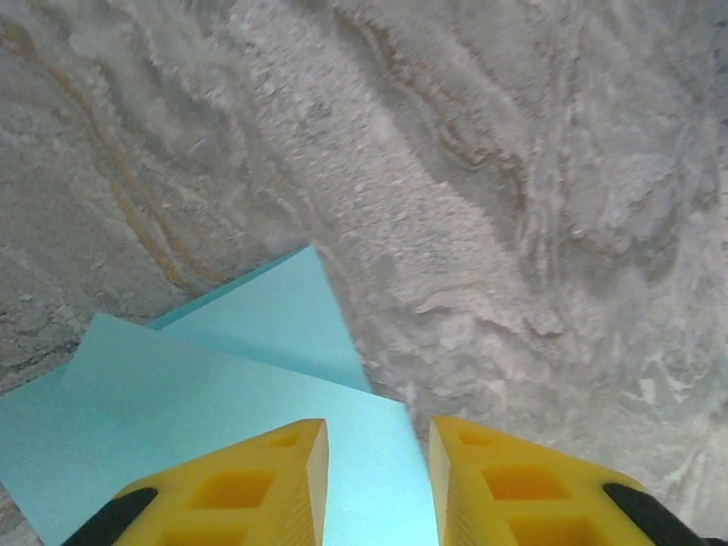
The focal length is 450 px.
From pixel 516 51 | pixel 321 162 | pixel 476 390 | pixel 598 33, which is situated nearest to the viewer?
pixel 321 162

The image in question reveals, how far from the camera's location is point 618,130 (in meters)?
0.315

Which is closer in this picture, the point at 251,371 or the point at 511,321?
the point at 251,371

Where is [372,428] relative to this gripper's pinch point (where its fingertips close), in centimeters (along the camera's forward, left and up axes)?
(5.1, 0.0, -1.5)

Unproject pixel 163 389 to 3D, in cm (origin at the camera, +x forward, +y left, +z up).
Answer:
(10.8, 5.0, -2.8)

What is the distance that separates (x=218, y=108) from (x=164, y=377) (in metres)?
0.079

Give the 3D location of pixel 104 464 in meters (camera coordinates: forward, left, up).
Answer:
(0.110, 0.066, -0.048)

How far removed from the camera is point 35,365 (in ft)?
0.341

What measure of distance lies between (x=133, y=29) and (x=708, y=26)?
57.4 centimetres

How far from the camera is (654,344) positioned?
13.82 inches

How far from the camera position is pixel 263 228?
141 millimetres

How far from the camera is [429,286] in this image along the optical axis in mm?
189

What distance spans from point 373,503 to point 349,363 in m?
0.046

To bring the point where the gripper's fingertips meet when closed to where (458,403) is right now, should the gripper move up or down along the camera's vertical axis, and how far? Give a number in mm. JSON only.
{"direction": "down", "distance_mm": 23}

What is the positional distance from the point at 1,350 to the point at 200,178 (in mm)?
64

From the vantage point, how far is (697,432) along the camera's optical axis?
41.7 centimetres

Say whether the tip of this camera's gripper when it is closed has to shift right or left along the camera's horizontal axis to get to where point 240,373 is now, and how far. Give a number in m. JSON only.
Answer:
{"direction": "left", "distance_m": 0.036}

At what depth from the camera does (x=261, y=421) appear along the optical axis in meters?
0.122

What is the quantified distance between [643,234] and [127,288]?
1.161ft

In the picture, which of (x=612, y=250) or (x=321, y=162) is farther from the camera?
(x=612, y=250)

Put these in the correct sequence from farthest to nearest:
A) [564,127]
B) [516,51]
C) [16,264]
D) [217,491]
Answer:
[564,127] > [516,51] > [16,264] > [217,491]

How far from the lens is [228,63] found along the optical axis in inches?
5.30

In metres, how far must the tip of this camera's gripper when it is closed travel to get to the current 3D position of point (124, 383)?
0.060

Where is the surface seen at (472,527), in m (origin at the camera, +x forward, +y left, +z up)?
(0.058, -0.013, -0.033)

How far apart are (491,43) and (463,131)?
5.4cm

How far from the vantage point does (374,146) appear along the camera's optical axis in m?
0.171

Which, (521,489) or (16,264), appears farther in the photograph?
(16,264)
